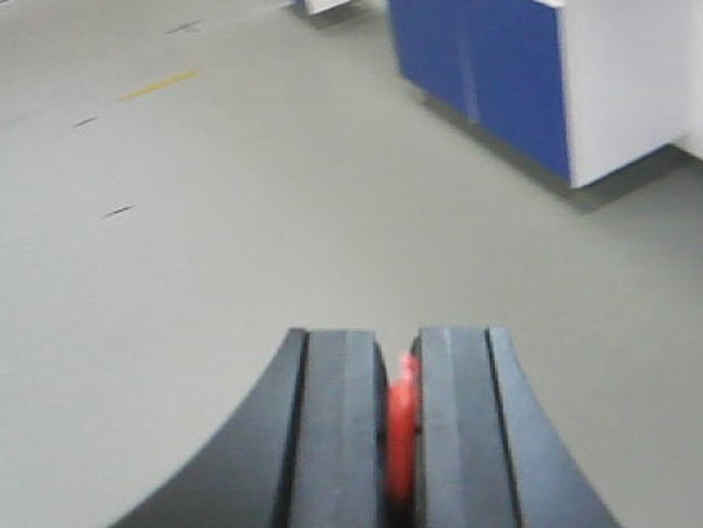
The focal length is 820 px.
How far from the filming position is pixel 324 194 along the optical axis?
6.684 ft

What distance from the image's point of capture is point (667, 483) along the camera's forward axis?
124.7cm

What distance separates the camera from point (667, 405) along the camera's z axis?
1353 mm

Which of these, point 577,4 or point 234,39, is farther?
point 234,39

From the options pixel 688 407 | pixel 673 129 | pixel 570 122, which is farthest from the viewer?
pixel 673 129

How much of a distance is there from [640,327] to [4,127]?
6.928 ft

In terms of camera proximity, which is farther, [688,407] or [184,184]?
[184,184]

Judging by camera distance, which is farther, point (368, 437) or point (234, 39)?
point (234, 39)

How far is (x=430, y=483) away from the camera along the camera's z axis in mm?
87

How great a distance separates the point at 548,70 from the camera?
160.1 cm

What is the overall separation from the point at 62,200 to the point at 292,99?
0.710 meters

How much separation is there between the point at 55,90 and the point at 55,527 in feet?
6.008

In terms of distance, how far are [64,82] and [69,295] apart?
4.181ft

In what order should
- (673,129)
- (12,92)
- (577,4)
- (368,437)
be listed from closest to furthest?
(368,437)
(577,4)
(673,129)
(12,92)

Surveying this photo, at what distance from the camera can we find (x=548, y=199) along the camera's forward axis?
1841 millimetres

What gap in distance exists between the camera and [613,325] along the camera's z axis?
150.6 centimetres

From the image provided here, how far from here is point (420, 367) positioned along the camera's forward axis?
0.346 ft

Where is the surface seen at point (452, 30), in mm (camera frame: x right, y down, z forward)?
(238, -552, 1891)

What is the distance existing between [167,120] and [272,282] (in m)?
0.943

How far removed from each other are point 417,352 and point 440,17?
1910mm

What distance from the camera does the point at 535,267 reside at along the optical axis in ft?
5.485

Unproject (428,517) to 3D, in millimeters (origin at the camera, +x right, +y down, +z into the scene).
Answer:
(8, 24, 83)

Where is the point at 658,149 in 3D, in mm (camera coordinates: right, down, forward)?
(732, -272, 1906)
